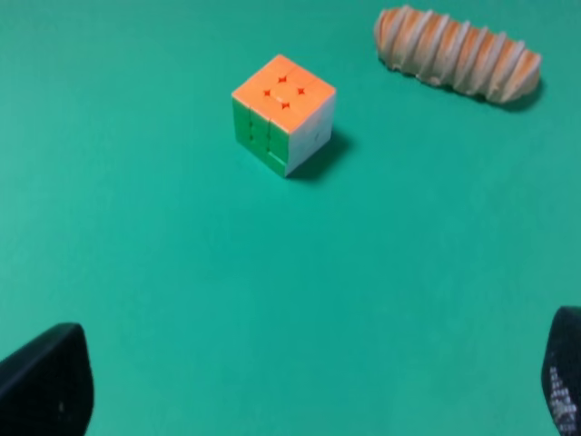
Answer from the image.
Ignoring left-right and up-down, how far ahead of the fingers along the gripper's axis is the cube @ (282, 113)?
a: 292 millimetres
b: 577 millimetres
Answer: a
Which way to the cube @ (282, 113) from the tool tip, left or right?
a: left
b: right
Answer: a
